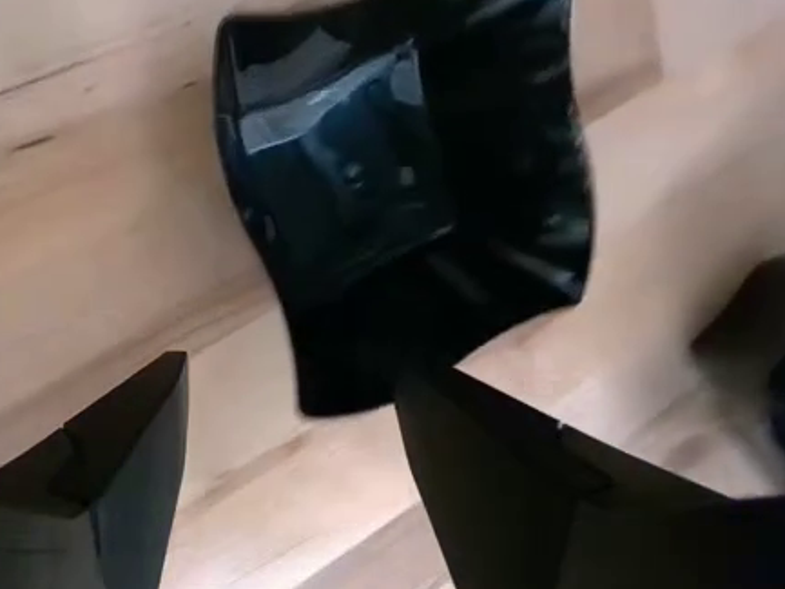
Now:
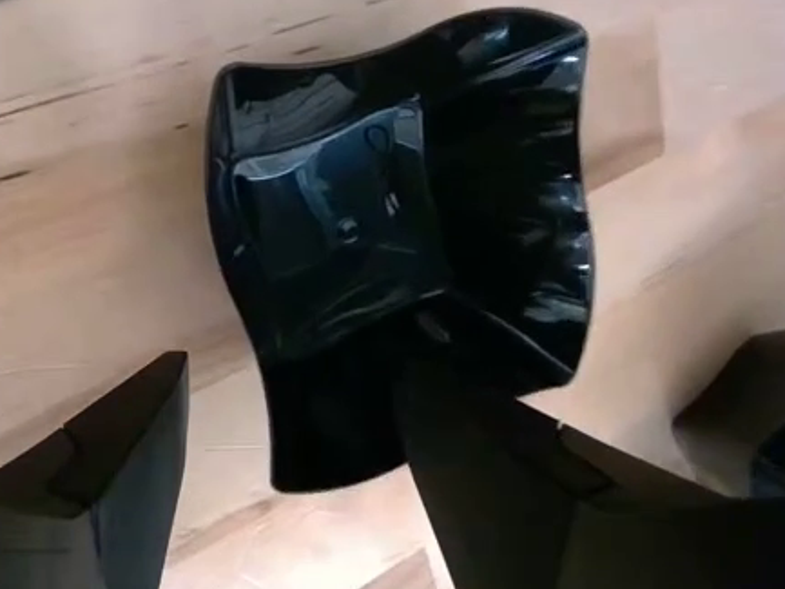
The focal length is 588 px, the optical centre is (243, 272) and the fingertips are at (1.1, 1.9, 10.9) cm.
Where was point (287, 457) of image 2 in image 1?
[311, 395]
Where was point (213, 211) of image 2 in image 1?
[226, 164]
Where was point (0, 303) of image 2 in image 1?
[31, 264]
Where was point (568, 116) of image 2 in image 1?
[560, 50]
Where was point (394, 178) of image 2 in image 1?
[395, 119]
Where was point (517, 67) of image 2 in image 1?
[505, 4]
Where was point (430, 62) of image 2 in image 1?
[420, 4]
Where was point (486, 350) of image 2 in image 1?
[496, 281]
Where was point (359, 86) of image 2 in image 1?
[353, 34]
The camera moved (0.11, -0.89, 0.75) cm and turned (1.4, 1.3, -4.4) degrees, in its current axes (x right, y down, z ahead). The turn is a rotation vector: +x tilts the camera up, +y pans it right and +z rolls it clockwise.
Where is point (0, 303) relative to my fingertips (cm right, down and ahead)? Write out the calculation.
Same point in image 1: (31, 264)
Lens distortion: small
Without the rotation = (31, 264) rotated by (-1.4, -1.3, 4.4) degrees = (17, 261)
Parallax in y = 261 - 303 = -42 px
Pixels from centre = 261 - 272 = -11 px
Depth = (focal length * move down - pixels from centre * move ahead) / parallax = (588 * (-0.89) - (-11) * 0.75) / (-42) = (-523.32 - (-8.25)) / (-42) = -515.07 / (-42) = 12.3 cm
Right of the camera = (x - centre x) * depth / focal length = (0 - 243) * 12.3 / 588 = -5.1 cm
Down from the camera = (y - centre y) * depth / focal length = (303 - 272) * 12.3 / 588 = 0.6 cm
From the fingertips = (right, down, depth) - fingertips = (-5.1, 0.6, 12.3) - (1.1, 1.9, 10.9) = (-6.2, -1.3, 1.4) cm
Between the fingers? no
